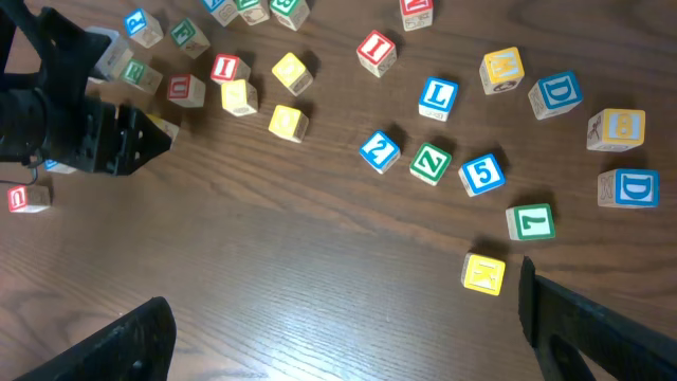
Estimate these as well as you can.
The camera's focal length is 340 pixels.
teleop check: sideways distance from claw to the blue-lettered cube located at <379, 151>, in cm?
right by 4.2 centimetres
Say whether the arm needs to shift left or right to align with the yellow cube located at <482, 273>.
right
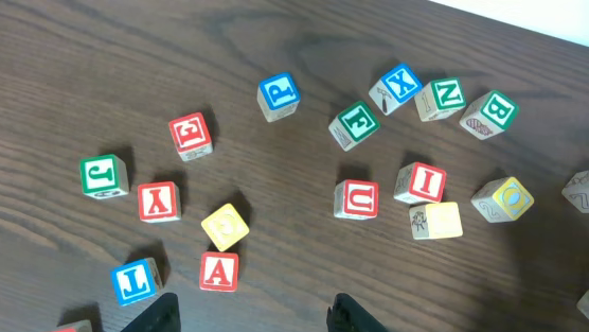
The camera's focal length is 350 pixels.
teleop check: sideways distance from claw to the blue-lettered cube located at <396, 86>, in cm?
right by 13.2 centimetres
Say whether the arm needs to shift left or right to align with the yellow cube located at <225, 227>.
left
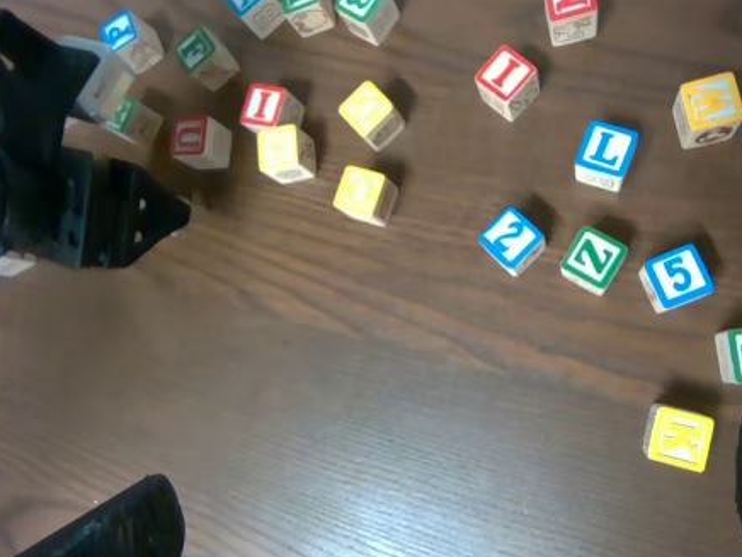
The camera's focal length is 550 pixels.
teleop check: sideways distance from claw to the yellow cube located at <678, 436>, in cm?
right by 13.0 centimetres
